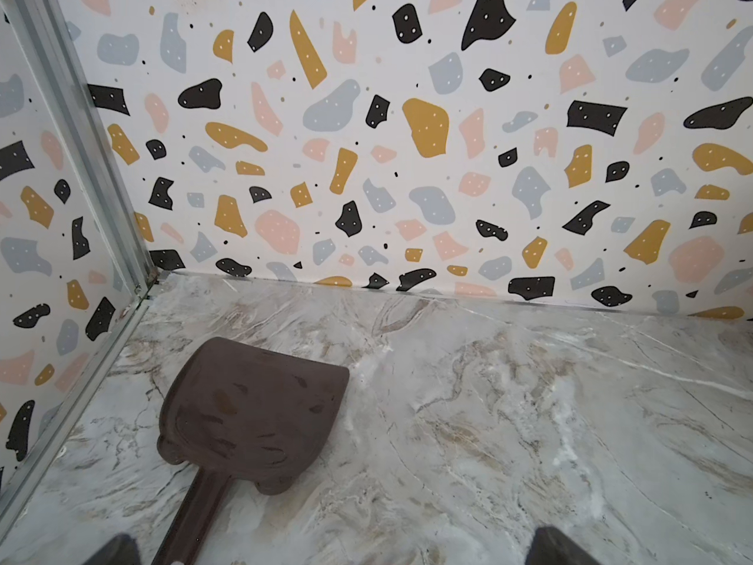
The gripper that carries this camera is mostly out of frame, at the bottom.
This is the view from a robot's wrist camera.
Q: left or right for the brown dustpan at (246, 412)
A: Left
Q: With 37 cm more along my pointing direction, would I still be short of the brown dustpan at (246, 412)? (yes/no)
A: No
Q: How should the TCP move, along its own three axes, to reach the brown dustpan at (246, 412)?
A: Left 7.8 cm, down 14.4 cm and forward 24.5 cm
